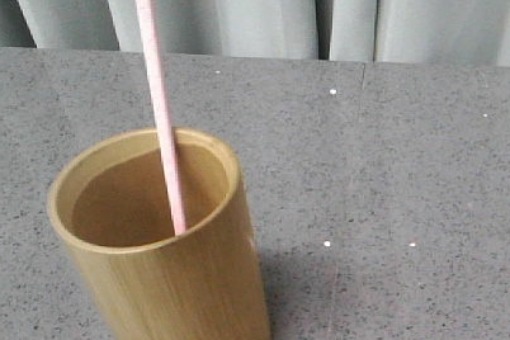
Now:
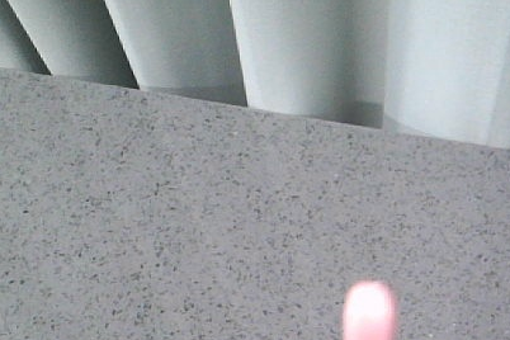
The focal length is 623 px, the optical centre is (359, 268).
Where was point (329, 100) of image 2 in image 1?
[179, 43]
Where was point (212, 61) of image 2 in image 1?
[92, 27]
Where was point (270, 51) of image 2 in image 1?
[130, 3]
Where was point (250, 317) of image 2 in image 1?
hidden
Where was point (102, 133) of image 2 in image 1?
[13, 73]
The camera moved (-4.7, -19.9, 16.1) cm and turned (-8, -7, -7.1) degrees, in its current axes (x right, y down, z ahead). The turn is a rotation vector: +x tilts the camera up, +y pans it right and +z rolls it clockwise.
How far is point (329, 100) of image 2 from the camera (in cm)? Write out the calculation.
In image 1: (179, 43)
Lens distortion: small
With the camera's turn undone = (179, 43) rotated by (8, 7, 7.1) degrees = (286, -71)
Parallax in y = -71 − 100 = -171 px
Pixels from centre = -71 − 268 = -339 px
Depth = (focal length × move down − pixels from centre × move ahead) ÷ parallax = (623 × (-19.9) − (-339) × 16.1) ÷ (-171) = (-12397.7 − (-5457.9)) ÷ (-171) = -6939.8 ÷ (-171) = 40.6 cm
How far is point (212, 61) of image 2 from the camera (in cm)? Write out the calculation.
In image 1: (92, 27)
Lens distortion: small
With the camera's turn undone = (92, 27) rotated by (8, 7, 7.1) degrees = (200, -95)
Parallax in y = -95 − 61 = -156 px
Pixels from centre = -95 − 268 = -363 px
Depth = (focal length × move down − pixels from centre × move ahead) ÷ parallax = (623 × (-19.9) − (-363) × 16.1) ÷ (-156) = (-12397.7 − (-5844.3)) ÷ (-156) = -6553.4 ÷ (-156) = 42.0 cm
